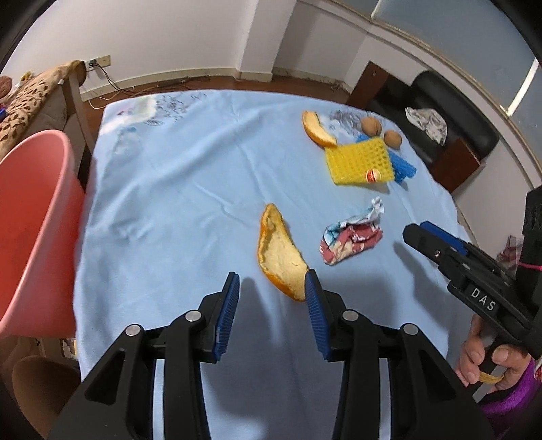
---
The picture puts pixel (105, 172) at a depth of 13.9 cm.
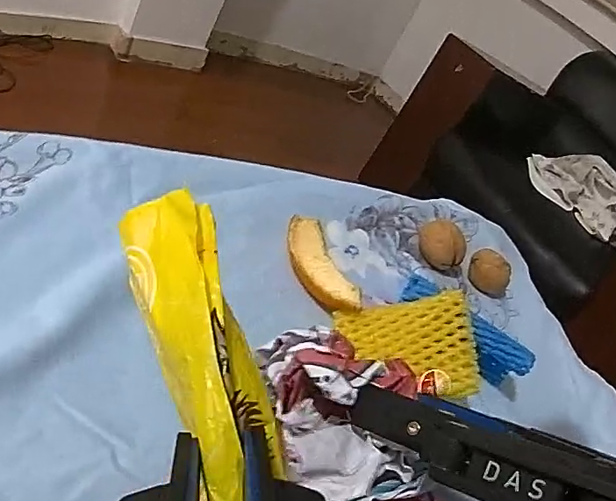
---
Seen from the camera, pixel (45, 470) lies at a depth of 16.2 cm.
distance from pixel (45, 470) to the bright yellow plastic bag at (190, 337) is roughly 9.4 cm
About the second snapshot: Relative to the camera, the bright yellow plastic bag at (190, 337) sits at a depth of 12.2 cm.
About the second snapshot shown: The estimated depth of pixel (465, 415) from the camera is 19.0 cm.
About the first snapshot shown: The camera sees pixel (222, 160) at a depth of 19.3 cm.
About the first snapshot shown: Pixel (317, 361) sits 12.3 cm from the camera.
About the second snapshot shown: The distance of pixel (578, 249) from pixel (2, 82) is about 148.5 cm.
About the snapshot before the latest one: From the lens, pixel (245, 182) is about 18.7 cm away.
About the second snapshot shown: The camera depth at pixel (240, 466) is 11.1 cm.
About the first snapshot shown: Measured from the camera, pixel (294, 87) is 155.1 cm away.
